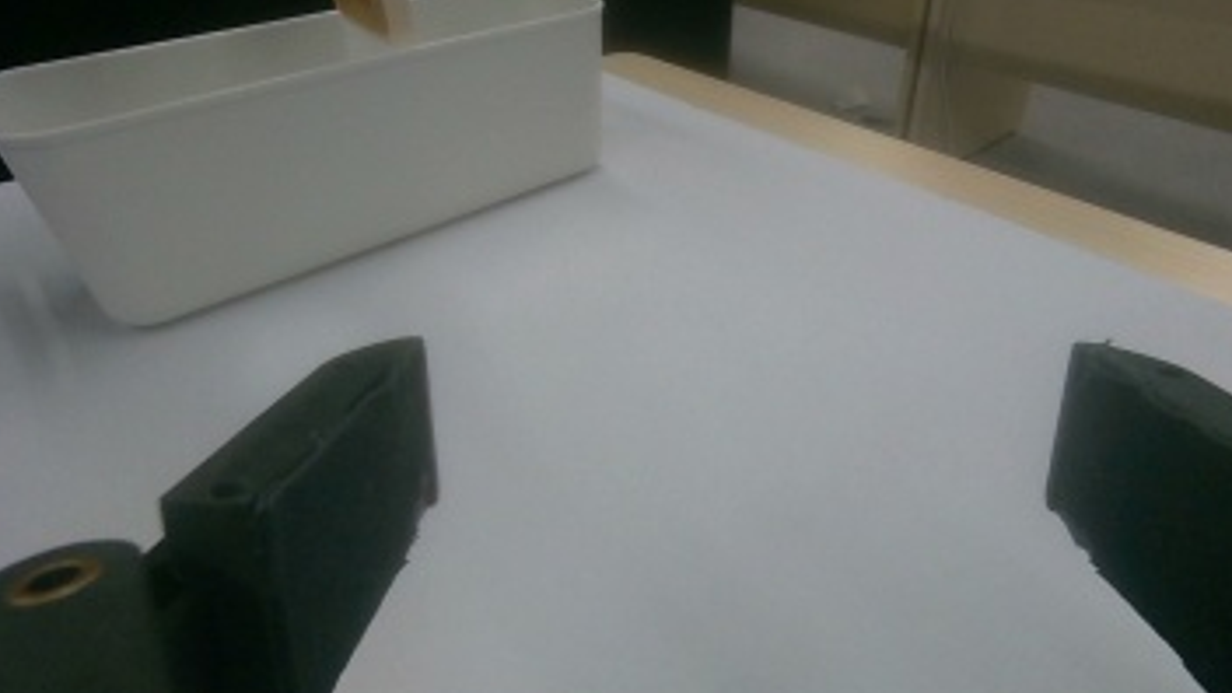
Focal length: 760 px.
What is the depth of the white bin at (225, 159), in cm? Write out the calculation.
Real size ≈ 25.5 cm
Edge pixels: (36, 204), (597, 101)
Apparent size = √((597 - 36)² + (204 - 101)²) = 570 px
Distance from the camera = focal length · real size / apparent size = 760 · 25.5 / 570 = 34.0 cm
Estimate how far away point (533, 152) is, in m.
0.42
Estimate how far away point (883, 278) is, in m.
0.36
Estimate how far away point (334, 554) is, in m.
0.07
